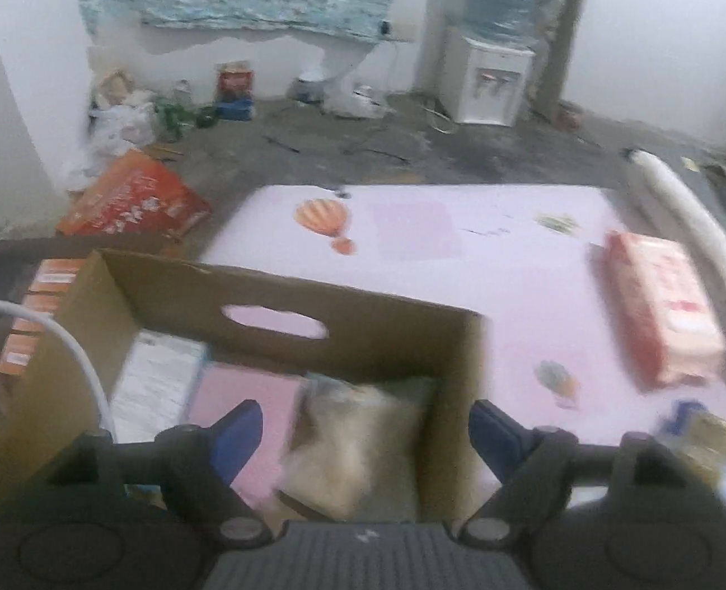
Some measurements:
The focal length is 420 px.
The image puts pixel <123, 17> at a depth of 114.9 cm.
Pixel <610, 101> lies at roughly 164.4 cm from the camera.
In this image, the depth of pixel <716, 374> is roughly 33.5 cm.
Pixel <92, 9> sits 109.3 cm from the camera.
Going straight from pixel <281, 156> to pixel <58, 179> covers 78.6 cm.
Pixel <58, 179> is at a depth of 109.1 cm.
The distance separating pixel <716, 374> and pixel <92, 9> is roughly 204.9 cm.
